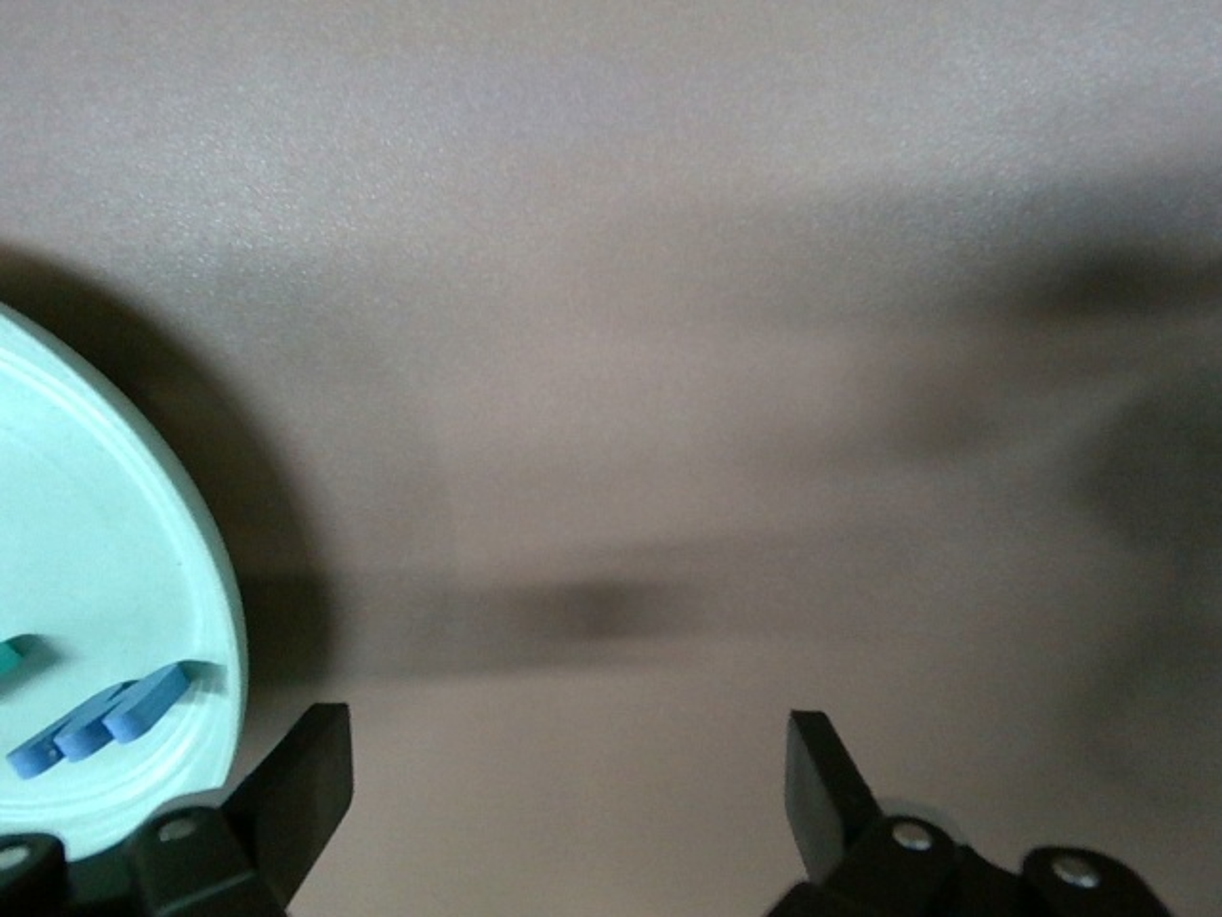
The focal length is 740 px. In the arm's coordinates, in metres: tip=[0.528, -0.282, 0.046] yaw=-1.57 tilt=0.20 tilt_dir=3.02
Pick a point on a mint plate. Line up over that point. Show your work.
Mint plate: at (136, 572)
Going straight down, the gripper lands at: (586, 627)
Gap right in the image ≈ -0.128 m
Gap up in the image ≈ 0.020 m
Image right, in the arm's axes = (cos(yaw), sin(yaw)) = (cos(-1.57), sin(-1.57)) = (0.001, -1.000)
Image up, in the arm's axes = (-sin(yaw), cos(yaw)) = (1.000, 0.001)
Move = gap right × image right + gap up × image up = -0.128 × (0.001, -1.000) + 0.020 × (1.000, 0.001) = (0.020, 0.128) m
Goal = tip + move = (0.528, -0.282) + (0.020, 0.128) = (0.548, -0.154) m
Distance to move = √(0.020² + 0.128²) = 0.130 m
Lined up before moving (within 0.02 m)? 0.130 ≥ 0.02, so no
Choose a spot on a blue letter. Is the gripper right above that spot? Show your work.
Blue letter: at (107, 711)
Going straight down, the gripper lands at: (586, 627)
Gap right in the image ≈ -0.127 m
Gap up in the image ≈ -0.010 m
Image right, in the arm's axes = (cos(yaw), sin(yaw)) = (cos(-1.57), sin(-1.57)) = (0.001, -1.000)
Image up, in the arm's axes = (-sin(yaw), cos(yaw)) = (1.000, 0.001)
Move = gap right × image right + gap up × image up = -0.127 × (0.001, -1.000) + (-0.010) × (1.000, 0.001) = (-0.010, 0.127) m
Goal = tip + move = (0.528, -0.282) + (-0.010, 0.127) = (0.518, -0.155) m
Distance to move = √((-0.010)² + 0.127²) = 0.127 m
Lined up (within 0.02 m)? 0.127 ≥ 0.02, so no
